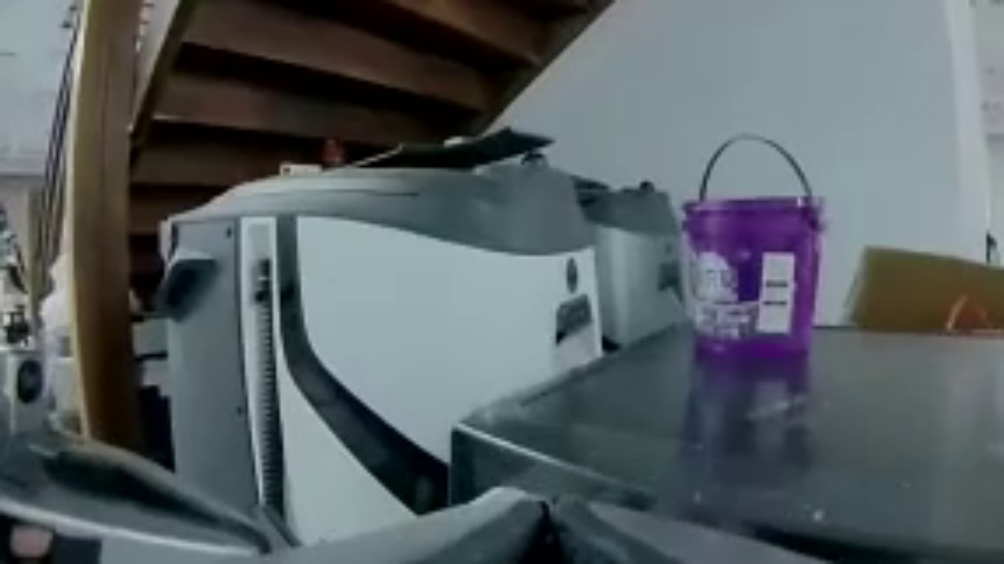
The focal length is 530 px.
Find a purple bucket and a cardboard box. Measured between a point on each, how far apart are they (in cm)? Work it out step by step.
Purple bucket: pixel (757, 250), depth ~ 53.1 cm
Cardboard box: pixel (904, 292), depth ~ 99.3 cm
Offset in the image plane ~ 52.1 cm
Depth offset = 99.3 - 53.1 = 46.2 cm
Total distance = sqrt(offset in the image plane**2 + depth offset**2) = sqrt(52.1**2 + 46.2**2) = 69.6 cm
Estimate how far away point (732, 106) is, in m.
1.637
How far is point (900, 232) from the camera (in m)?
1.449
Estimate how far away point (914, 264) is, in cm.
98.1
